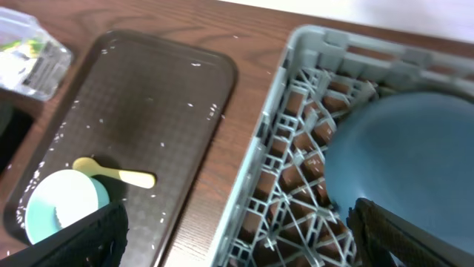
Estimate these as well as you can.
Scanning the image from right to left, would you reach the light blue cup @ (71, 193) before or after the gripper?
after

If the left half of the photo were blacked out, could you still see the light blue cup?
no

